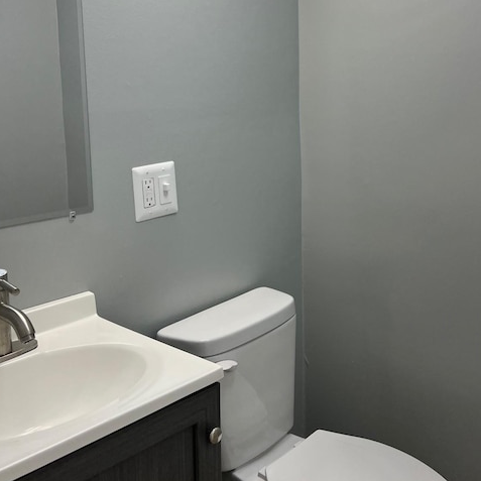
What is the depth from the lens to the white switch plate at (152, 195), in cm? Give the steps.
Opposite edges: (152, 164), (157, 218)
True size parallel to the image plane ~ 14.0 cm
Size in pixels = sqrt((157 - 152)**2 + (218 - 164)**2) = 54 px
Focal length ~ 620 px
Depth = focal length * true size / size in pixels = 620 * 14.0 / 54 = 160.7 cm
